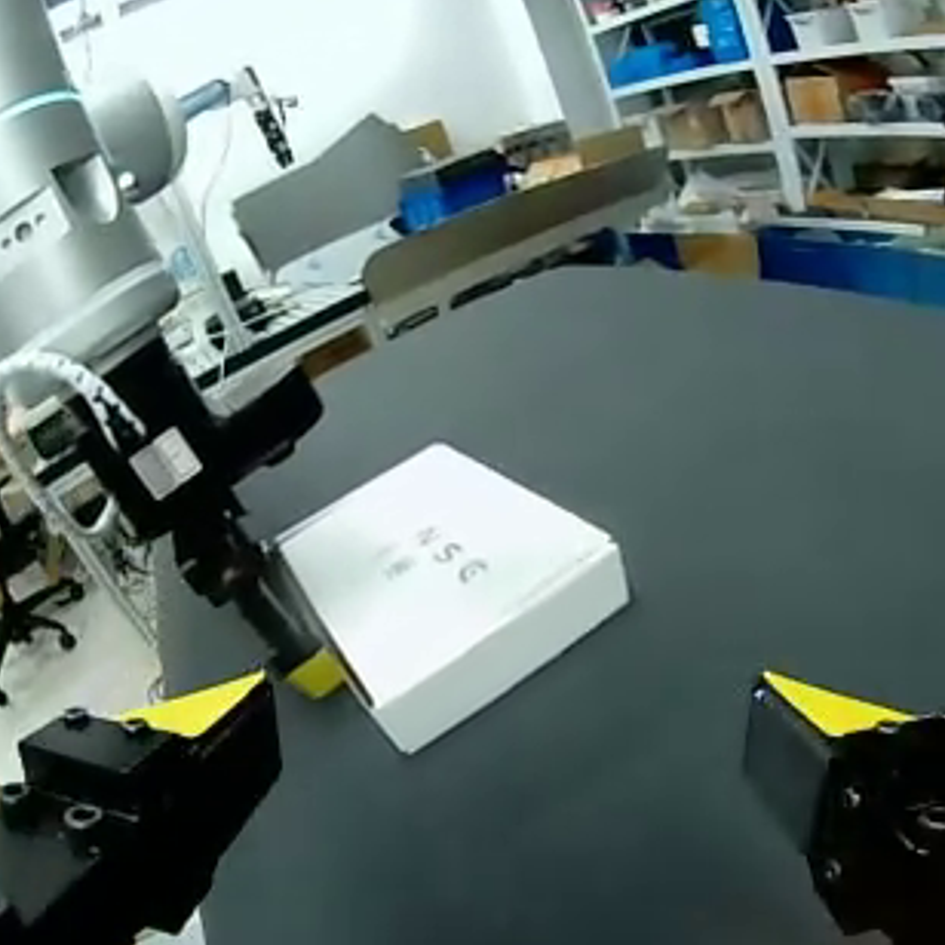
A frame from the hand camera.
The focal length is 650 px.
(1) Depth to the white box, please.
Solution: around 12.6 in
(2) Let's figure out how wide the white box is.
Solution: around 5.3 in
